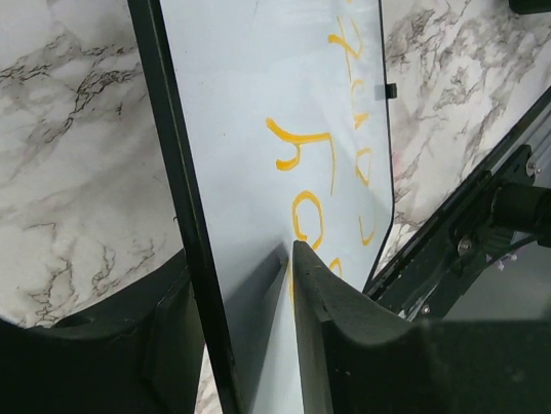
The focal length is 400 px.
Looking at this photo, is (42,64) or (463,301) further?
(463,301)

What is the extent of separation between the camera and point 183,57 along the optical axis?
102 millimetres

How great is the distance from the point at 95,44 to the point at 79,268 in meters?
0.144

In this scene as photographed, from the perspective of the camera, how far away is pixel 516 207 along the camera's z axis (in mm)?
513

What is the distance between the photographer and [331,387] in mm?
65

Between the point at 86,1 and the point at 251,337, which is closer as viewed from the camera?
the point at 251,337

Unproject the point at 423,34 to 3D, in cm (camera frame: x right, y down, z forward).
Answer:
(15.2, -17.8, 41.2)

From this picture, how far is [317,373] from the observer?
0.272 ft

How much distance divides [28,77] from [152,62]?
0.580ft

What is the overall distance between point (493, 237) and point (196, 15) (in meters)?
0.559

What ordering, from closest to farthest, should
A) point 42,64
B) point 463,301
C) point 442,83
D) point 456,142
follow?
point 42,64, point 442,83, point 456,142, point 463,301

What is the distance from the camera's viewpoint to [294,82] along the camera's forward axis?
164mm

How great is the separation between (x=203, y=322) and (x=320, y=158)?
0.102 m

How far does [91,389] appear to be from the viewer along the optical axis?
0.178 ft

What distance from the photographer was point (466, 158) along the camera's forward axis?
0.505m

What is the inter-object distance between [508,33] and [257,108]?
507 mm

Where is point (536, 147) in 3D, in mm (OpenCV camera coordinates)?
(391, -89, 605)

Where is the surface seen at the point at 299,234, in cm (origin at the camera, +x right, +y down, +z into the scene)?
(1.0, 1.2, 17.1)

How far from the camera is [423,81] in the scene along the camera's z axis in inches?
16.78

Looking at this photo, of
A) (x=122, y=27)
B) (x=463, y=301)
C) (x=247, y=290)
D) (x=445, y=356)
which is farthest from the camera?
(x=463, y=301)

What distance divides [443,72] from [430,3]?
0.074 m

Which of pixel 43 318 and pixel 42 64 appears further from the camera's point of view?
pixel 43 318

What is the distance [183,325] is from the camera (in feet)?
0.320
